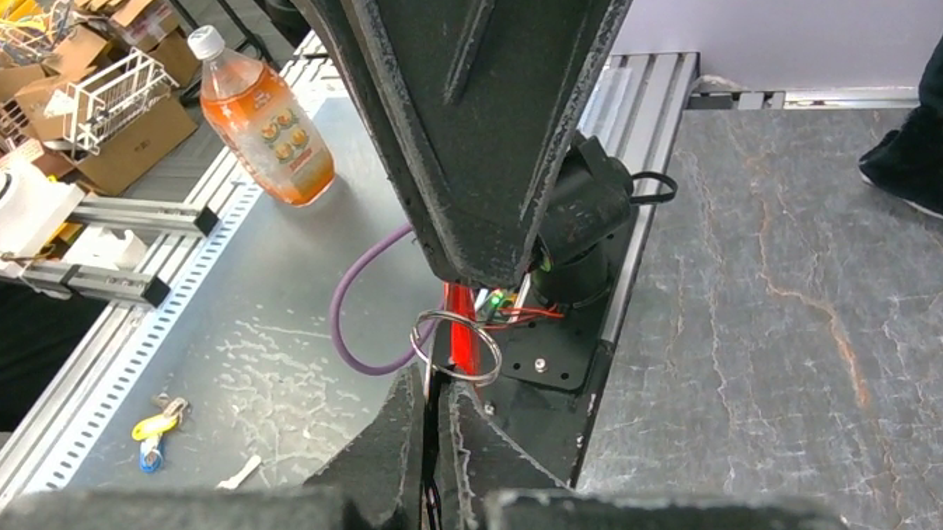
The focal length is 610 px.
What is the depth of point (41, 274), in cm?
76.8
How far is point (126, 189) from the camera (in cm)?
246.6
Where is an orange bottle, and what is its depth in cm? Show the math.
Location: (259, 121)
Opposite edges: (222, 140), (289, 88)
Size in pixels = sqrt((289 - 222)**2 + (140 - 88)**2) = 85 px
Actual size ~ 8.7 cm
Depth = focal length * actual size / size in pixels = 610 * 8.7 / 85 = 62.4 cm
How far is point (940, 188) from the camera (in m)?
0.43
